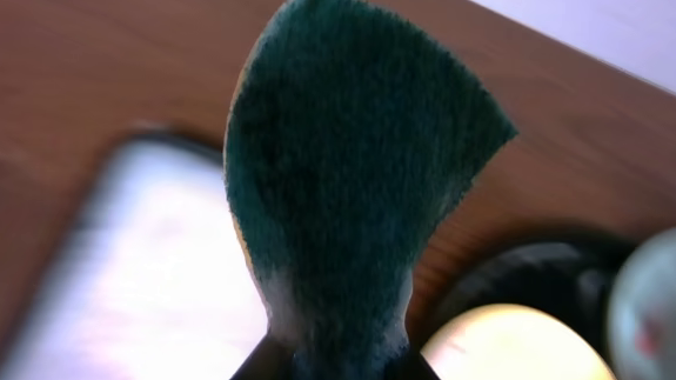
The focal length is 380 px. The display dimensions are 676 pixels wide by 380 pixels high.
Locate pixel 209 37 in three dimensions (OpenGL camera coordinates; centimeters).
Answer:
(-11.4, 13.5, -33.9)

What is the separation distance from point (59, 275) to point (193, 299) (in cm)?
8.1

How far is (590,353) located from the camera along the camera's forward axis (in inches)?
11.57

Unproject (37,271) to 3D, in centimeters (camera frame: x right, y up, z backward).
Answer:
(-20.2, -5.4, -25.2)

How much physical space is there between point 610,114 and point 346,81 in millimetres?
459

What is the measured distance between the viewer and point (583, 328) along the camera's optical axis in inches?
12.47

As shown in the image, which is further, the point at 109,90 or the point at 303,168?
the point at 109,90

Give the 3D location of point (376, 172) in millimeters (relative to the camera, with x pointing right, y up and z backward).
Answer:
(7, 3, -73)

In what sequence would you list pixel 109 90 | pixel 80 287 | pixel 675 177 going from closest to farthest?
pixel 80 287, pixel 109 90, pixel 675 177

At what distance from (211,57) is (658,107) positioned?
1.619 ft

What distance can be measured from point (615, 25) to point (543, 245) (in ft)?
0.851

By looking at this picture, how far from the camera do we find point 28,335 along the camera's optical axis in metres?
0.218

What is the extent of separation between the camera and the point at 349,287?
0.069 m

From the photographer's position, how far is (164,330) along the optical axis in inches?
9.52

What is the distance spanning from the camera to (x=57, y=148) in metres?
0.280

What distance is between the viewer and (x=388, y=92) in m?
0.075

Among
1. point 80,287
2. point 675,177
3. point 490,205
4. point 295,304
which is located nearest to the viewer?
point 295,304

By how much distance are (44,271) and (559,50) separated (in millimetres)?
528

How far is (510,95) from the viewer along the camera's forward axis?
1.292ft

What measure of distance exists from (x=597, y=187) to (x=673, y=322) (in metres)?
0.133

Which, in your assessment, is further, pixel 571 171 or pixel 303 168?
pixel 571 171

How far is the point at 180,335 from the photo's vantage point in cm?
24.3
